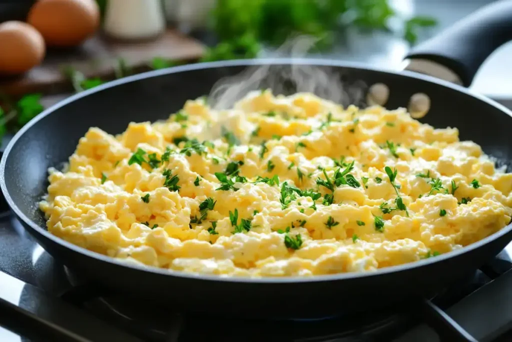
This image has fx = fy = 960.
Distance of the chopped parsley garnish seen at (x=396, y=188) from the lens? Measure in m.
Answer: 0.479 metres
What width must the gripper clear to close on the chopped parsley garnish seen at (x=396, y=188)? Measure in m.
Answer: 0.014 metres
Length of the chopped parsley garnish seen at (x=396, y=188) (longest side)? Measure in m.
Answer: 0.027 metres
